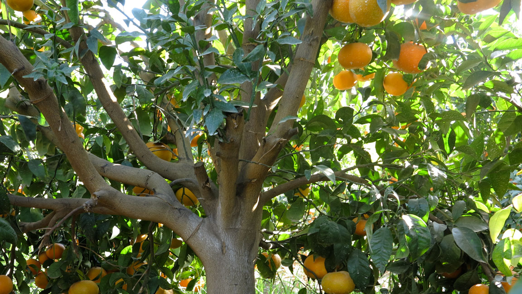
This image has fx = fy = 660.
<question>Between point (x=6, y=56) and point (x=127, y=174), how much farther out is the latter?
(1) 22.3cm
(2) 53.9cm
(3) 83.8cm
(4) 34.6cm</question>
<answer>4</answer>
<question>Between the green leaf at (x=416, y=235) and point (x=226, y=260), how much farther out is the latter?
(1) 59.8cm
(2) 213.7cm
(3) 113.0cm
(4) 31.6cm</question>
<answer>4</answer>
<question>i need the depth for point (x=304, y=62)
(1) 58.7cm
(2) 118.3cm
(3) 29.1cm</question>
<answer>2</answer>
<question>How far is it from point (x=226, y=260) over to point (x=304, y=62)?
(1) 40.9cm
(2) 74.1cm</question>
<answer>1</answer>
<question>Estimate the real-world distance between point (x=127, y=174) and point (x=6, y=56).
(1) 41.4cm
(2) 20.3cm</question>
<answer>1</answer>
